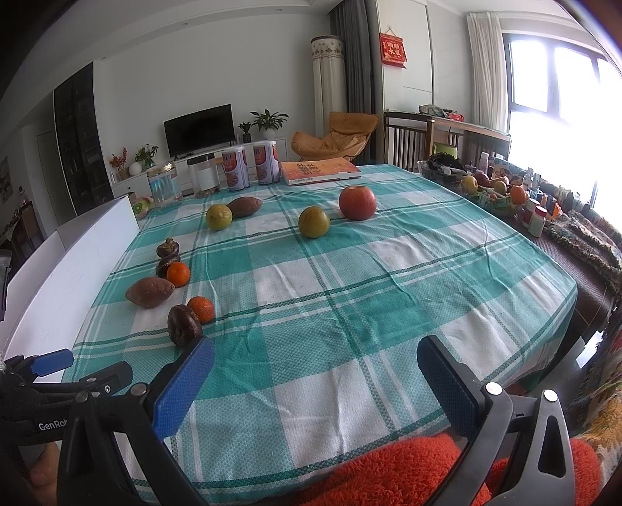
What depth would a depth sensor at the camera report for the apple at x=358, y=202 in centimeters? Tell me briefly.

That's 39.4 cm.

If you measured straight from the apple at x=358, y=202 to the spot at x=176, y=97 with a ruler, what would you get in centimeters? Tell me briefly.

~306.0 cm

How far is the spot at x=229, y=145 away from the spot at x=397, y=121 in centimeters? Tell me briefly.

It's about 195.8 cm.

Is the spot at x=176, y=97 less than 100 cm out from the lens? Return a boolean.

False

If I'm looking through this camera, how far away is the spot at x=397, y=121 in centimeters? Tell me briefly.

I'd say 201.6 cm.

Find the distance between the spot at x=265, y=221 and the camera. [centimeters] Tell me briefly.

About 43.9 cm from the camera.

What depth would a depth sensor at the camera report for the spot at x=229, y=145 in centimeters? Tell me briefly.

The camera is 253.6 cm from the spot at x=229, y=145.

